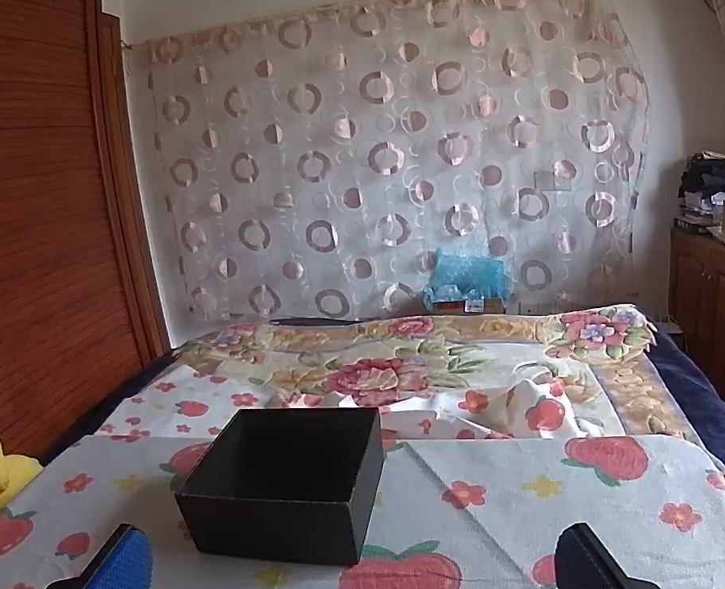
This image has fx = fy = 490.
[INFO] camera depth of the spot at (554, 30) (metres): 1.82
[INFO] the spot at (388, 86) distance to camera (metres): 2.02
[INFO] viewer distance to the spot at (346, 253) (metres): 2.24
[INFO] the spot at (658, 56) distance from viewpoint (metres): 1.76
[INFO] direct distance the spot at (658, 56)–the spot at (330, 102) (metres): 1.51
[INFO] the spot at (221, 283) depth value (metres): 2.36
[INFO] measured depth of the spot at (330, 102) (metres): 2.07
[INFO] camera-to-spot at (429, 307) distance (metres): 2.12
